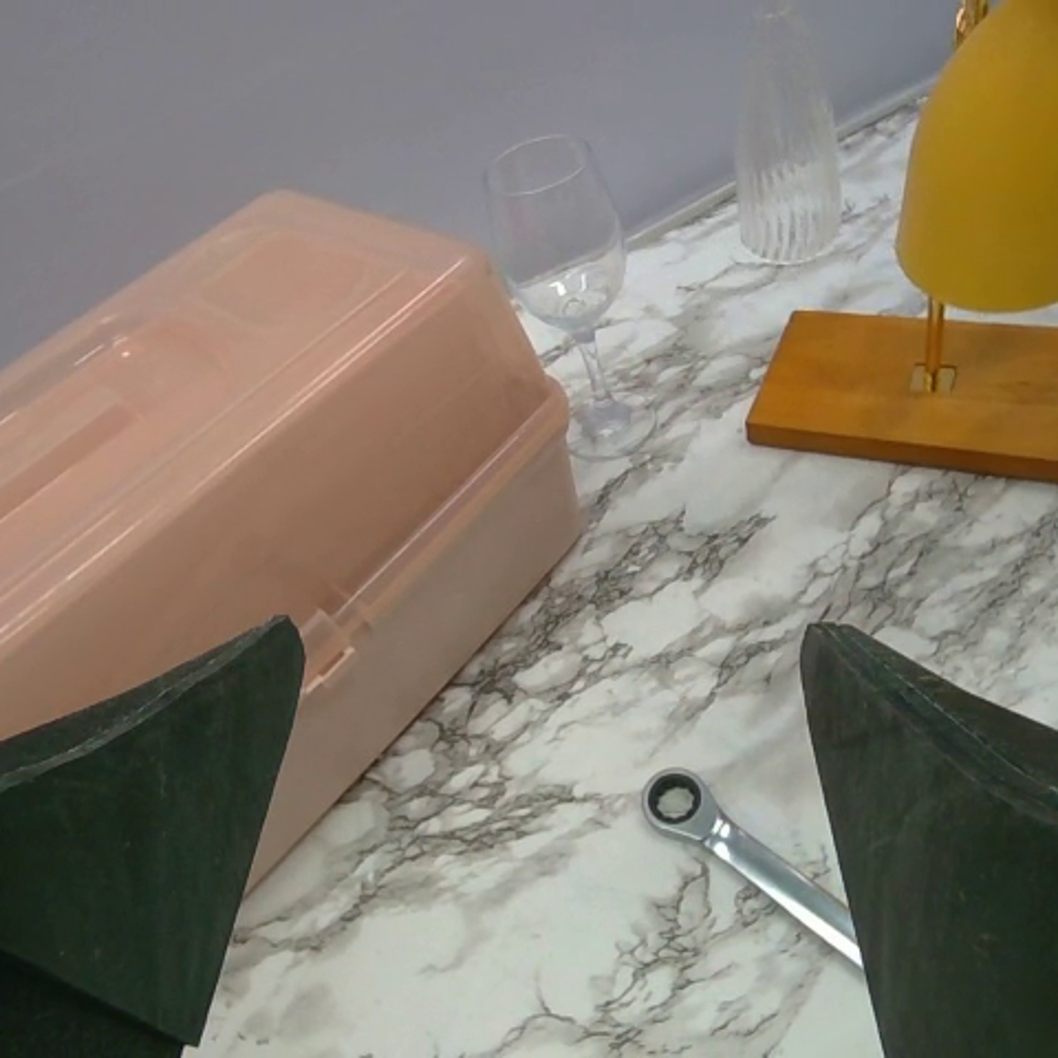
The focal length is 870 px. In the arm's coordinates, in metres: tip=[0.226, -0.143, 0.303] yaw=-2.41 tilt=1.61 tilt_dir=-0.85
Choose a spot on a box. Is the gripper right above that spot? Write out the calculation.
Box: pixel (305, 424)
Going straight down, the gripper lands at: (729, 1040)
Offset right in the image ≈ -0.136 m
Offset up in the image ≈ 0.196 m
Image right, in the arm's axes = (cos(yaw), sin(yaw)) = (cos(-2.41), sin(-2.41)) = (-0.744, -0.668)
Image up, in the arm's axes = (-sin(yaw), cos(yaw)) = (0.668, -0.744)
Move = offset right × image right + offset up × image up = -0.136 × (-0.744, -0.668) + 0.196 × (0.668, -0.744) = (0.232, -0.055) m
Target = tip + move = (0.226, -0.143) + (0.232, -0.055) = (0.458, -0.198) m
Length of the move = √(0.232² + (-0.055)²) = 0.238 m
Lined up (within 0.02 m)? 0.238 ≥ 0.02, so no
